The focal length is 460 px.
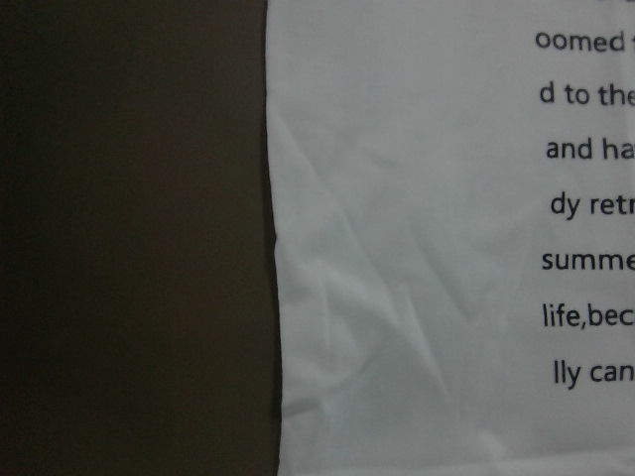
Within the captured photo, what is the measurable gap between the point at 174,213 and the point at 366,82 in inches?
3.31

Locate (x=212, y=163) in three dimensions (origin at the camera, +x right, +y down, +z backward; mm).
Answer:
(-37, -27, -161)

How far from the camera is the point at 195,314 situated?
0.160 m

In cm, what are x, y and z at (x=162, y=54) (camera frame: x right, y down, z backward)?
(-5.4, -6.5, -15.9)

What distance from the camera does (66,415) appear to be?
15.6 centimetres

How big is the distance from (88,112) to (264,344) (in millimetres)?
100

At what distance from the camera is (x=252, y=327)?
16.1 centimetres

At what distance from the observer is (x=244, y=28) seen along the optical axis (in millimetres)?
163

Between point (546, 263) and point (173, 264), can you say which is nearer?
point (173, 264)

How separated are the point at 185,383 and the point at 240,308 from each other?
0.032 metres

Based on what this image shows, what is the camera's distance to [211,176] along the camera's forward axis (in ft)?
0.527

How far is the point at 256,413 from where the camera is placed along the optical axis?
16.2 centimetres

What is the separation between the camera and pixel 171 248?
159 mm

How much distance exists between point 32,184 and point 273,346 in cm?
9.8

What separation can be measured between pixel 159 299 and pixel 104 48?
3.48 inches

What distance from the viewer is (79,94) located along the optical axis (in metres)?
0.157

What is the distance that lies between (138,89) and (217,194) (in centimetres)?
4.5

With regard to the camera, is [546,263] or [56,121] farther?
[546,263]

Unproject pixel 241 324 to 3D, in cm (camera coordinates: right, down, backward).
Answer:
(-2.7, 2.9, -16.1)

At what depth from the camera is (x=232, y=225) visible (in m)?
0.161
